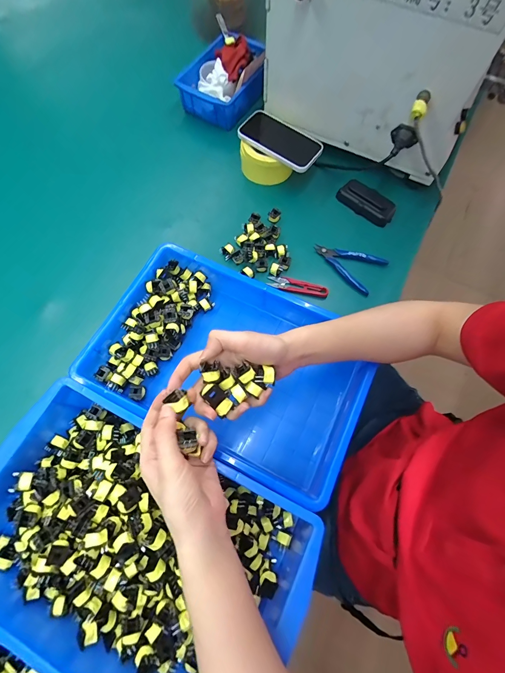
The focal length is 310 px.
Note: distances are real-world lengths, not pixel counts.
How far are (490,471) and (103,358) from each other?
18.62 inches

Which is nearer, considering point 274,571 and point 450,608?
point 450,608

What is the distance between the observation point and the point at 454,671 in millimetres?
211

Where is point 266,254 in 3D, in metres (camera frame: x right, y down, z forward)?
(0.025, -0.143, 0.532)

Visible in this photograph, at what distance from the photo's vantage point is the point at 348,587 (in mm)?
514

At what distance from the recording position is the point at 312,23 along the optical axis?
17.19 inches

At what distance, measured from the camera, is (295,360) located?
345 millimetres

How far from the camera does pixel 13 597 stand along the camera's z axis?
1.080 ft

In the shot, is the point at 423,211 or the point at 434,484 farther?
the point at 423,211

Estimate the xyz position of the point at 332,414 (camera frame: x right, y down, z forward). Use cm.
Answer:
(11.7, 11.4, 44.6)

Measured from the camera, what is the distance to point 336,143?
1.907ft

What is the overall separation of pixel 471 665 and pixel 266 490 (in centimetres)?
19.2

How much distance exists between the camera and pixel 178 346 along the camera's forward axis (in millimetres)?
473

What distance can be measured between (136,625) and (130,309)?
1.239 feet

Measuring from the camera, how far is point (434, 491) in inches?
12.83

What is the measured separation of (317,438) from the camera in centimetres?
43.9

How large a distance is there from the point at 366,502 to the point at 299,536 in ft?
0.454

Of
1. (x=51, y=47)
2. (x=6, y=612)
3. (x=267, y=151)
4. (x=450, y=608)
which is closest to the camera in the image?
(x=450, y=608)

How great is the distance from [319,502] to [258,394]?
146 millimetres

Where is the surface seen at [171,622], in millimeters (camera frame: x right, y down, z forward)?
(-85, 301, 321)

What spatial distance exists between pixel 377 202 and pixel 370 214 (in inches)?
0.92

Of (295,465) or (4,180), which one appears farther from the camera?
(4,180)

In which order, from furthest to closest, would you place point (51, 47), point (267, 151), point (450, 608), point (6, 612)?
point (51, 47) → point (267, 151) → point (6, 612) → point (450, 608)
